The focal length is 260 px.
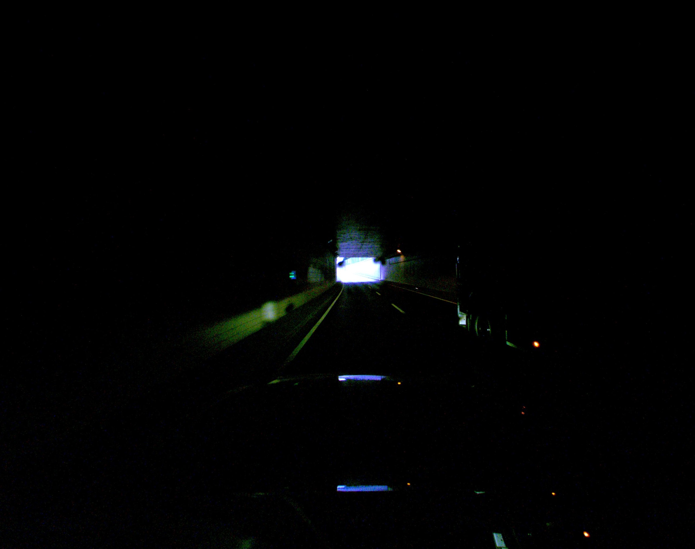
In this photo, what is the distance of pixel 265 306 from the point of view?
281 inches

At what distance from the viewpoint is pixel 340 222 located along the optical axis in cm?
1599

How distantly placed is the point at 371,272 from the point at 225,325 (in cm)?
6384

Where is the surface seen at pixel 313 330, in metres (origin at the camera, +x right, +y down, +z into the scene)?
(-1.08, 1.58, 7.26)

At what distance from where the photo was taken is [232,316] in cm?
528

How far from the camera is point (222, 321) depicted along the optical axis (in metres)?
4.83

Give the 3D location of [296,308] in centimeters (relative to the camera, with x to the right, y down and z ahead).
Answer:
(-231, 145, 1067)

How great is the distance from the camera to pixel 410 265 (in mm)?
29346

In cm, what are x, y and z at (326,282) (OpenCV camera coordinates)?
(-227, 79, 2266)

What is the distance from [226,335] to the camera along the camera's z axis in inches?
196

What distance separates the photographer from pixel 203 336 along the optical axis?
4.15m

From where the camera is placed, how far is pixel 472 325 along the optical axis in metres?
5.18

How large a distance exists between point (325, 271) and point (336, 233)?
12.3 ft

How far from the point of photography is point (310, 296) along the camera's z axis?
14.2 metres
